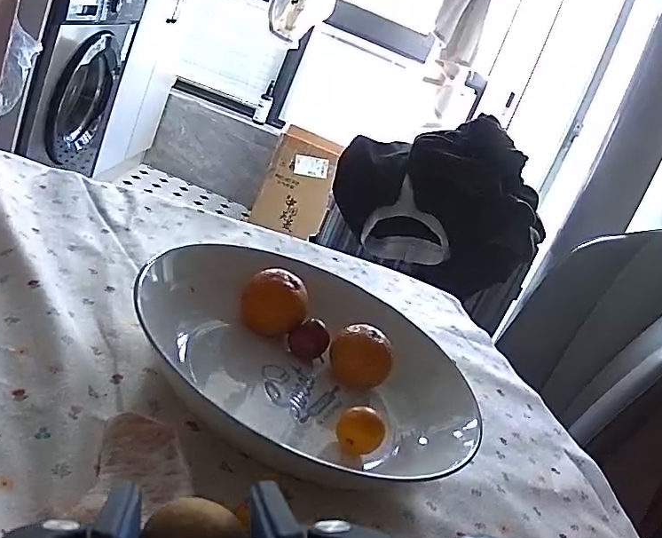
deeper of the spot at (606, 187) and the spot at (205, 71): the spot at (205, 71)
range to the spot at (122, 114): 2.31 meters
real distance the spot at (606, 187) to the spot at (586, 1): 0.87 meters
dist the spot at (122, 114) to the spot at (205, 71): 0.66 meters
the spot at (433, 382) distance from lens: 0.40 meters
